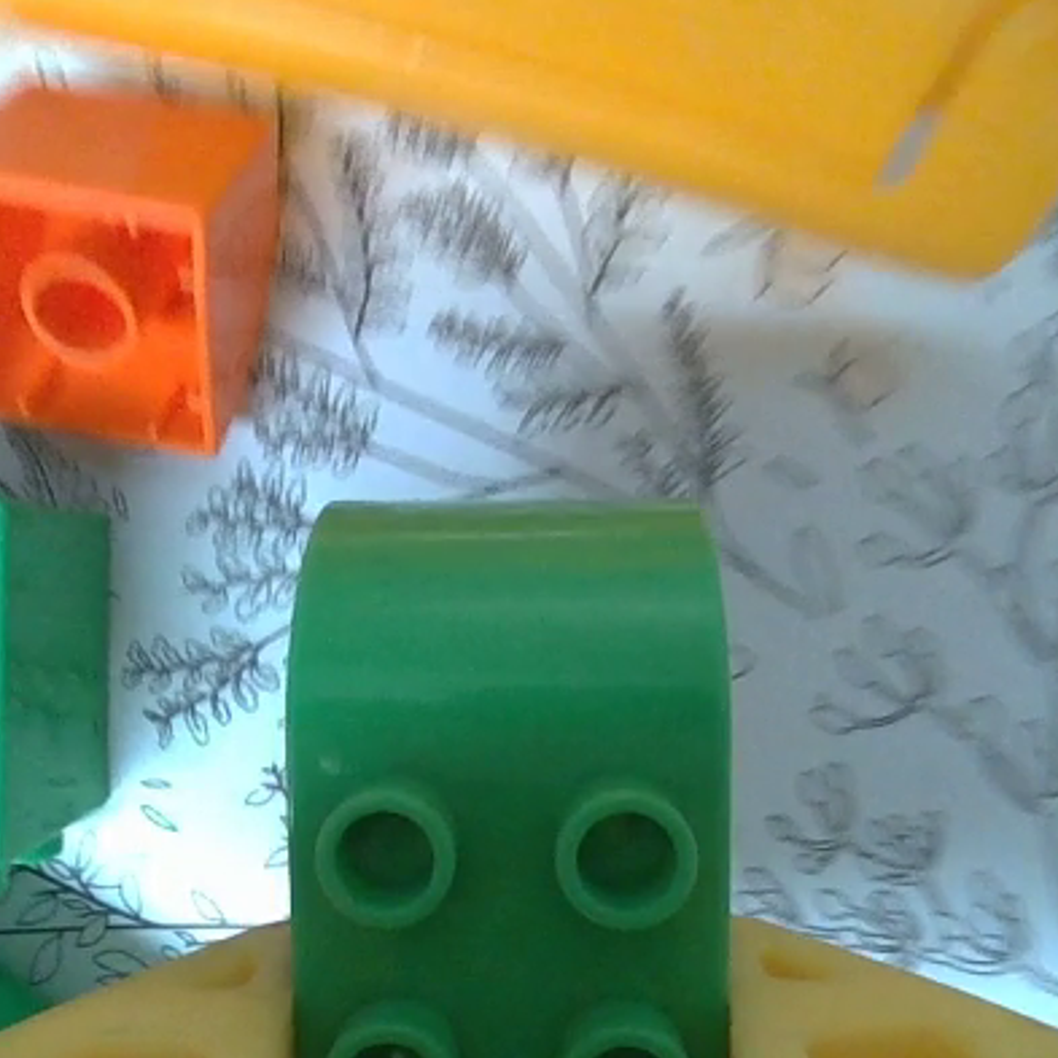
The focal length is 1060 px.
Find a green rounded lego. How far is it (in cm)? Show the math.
Pixel: (510, 846)
Opposite edges: (292, 861), (728, 861)
Size in pixels = 728 - 292 = 436 px
True size ≈ 3.1 cm
Distance from the camera = focal length · true size / size in pixels = 1060 · 3.1 / 436 = 7.5 cm
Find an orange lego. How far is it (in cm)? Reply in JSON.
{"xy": [95, 292], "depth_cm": 12.1}
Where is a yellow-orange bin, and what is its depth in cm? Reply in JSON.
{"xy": [539, 39], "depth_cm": 10.1}
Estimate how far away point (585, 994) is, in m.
0.073
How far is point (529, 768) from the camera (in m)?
0.073
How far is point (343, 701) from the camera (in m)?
0.073
